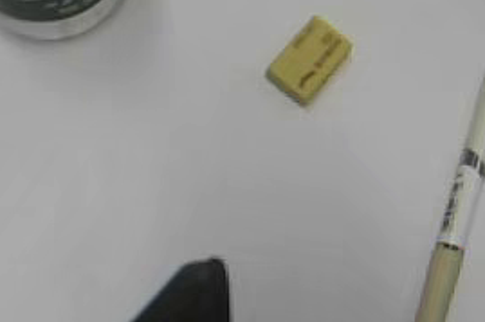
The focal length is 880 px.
How wide does the hand have to open to take the yellow eraser @ (x=316, y=53)? Roughly is fine. Write numbers in words. -> Two centimetres
depth of the yellow eraser @ (x=316, y=53)
Roughly is fine. Write numbers in words. -> Thirty-six centimetres
Next: overall length of the yellow eraser @ (x=316, y=53). Roughly is fine. Write numbers in words. -> Three centimetres
